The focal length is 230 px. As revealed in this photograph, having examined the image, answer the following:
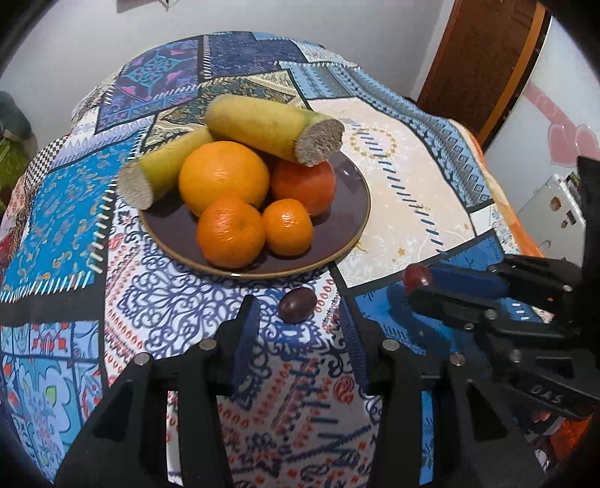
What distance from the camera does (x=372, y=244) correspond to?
0.174 metres

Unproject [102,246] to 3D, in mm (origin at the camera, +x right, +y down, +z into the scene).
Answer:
(-158, 4, 133)

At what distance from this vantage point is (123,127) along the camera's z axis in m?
0.255

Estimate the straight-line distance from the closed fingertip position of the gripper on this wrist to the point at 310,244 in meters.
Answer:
0.042

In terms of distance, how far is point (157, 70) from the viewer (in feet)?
0.940

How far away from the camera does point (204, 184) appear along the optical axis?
126 mm

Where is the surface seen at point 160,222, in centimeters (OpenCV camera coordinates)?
(-9.6, -1.4, 13.7)

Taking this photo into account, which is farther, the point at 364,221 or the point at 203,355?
the point at 364,221

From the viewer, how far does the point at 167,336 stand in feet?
0.366

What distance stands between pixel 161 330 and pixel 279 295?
7.8 cm

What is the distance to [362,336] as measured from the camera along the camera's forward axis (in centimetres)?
8.4

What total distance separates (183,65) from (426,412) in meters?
0.582

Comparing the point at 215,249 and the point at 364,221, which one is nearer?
the point at 215,249

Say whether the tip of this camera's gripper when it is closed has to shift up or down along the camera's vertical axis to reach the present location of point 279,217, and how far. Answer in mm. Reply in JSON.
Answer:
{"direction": "up", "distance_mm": 49}

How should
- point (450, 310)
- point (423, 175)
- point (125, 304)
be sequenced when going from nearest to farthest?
point (450, 310) → point (125, 304) → point (423, 175)

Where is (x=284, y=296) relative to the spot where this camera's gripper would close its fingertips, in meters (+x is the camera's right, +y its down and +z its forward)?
(-0.009, -0.003, 0.000)

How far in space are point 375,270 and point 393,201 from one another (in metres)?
0.077

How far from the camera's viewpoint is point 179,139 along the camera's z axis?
15.0cm

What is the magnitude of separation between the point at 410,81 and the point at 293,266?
91.61 inches

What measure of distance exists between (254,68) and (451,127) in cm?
35.1

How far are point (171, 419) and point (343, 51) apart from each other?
1.810 metres

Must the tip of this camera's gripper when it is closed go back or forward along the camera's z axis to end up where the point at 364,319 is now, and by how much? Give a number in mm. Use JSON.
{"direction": "back", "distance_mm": 35}

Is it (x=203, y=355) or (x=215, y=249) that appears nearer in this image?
(x=203, y=355)

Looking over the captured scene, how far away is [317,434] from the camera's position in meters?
0.090

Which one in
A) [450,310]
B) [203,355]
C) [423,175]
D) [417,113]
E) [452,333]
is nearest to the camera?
[203,355]

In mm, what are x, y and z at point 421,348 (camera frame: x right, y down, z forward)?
(82, 72, 130)

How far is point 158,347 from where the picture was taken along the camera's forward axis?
0.106 m
